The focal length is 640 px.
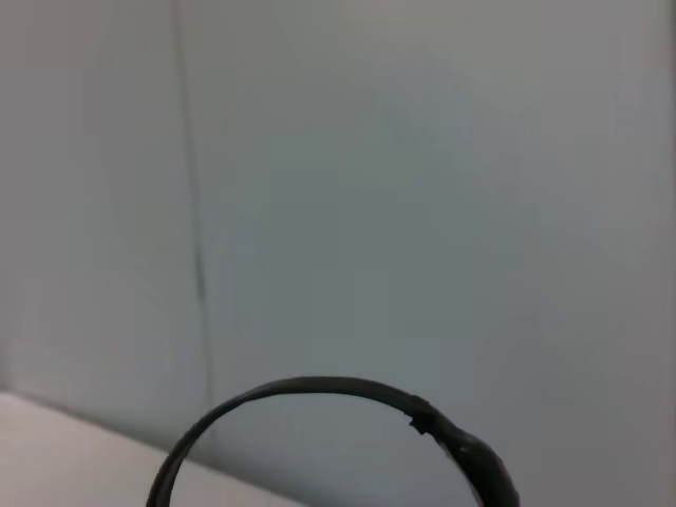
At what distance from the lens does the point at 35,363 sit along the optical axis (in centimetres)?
74.4

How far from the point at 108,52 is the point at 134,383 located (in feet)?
1.05

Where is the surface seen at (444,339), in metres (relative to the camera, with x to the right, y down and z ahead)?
(0.067, 0.057, 0.430)

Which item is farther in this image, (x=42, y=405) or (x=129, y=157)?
(x=42, y=405)

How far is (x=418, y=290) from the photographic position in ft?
1.43

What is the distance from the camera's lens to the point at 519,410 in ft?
1.33

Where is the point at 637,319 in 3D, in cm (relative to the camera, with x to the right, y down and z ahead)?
(16.0, 3.5, 35.5)

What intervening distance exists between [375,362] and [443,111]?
185mm

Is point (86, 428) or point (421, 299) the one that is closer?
point (421, 299)

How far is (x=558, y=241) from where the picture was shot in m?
0.38

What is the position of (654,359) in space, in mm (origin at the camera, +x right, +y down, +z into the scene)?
(169, 57, 352)

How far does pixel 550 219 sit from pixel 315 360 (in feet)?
0.72

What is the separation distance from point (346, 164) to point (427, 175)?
0.07m

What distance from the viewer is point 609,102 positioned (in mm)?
347

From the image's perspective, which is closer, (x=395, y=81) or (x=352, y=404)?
(x=395, y=81)

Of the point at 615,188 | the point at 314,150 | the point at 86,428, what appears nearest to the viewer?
the point at 615,188

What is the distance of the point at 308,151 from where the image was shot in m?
0.48

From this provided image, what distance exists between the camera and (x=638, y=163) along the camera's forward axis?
0.34 metres

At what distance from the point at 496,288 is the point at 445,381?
0.08 m

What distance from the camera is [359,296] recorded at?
0.47m

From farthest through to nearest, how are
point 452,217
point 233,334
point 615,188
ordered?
1. point 233,334
2. point 452,217
3. point 615,188

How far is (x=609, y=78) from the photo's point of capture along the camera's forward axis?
345 mm

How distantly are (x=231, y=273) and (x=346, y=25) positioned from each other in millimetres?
225
